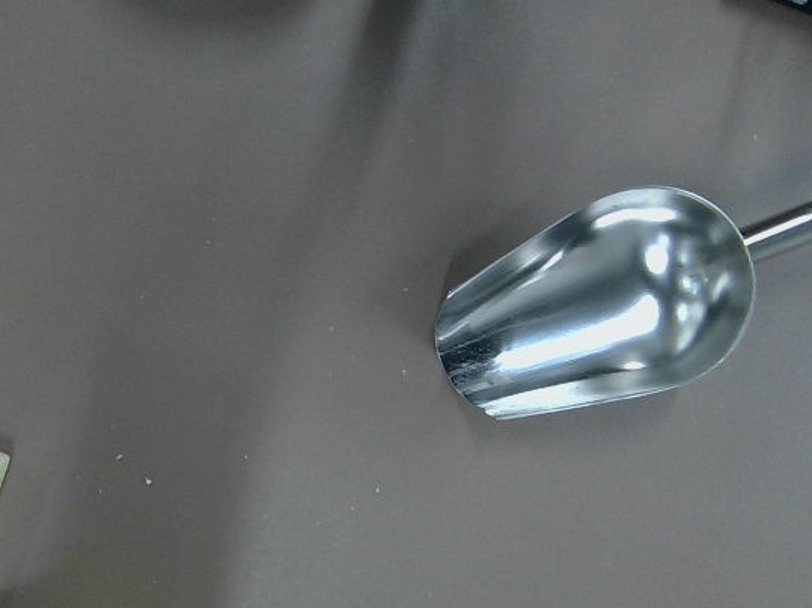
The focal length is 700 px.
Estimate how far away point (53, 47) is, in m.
0.356
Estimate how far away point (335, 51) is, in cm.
35.9
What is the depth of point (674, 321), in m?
0.338
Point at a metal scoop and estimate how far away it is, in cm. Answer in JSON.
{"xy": [622, 301], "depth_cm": 34.1}
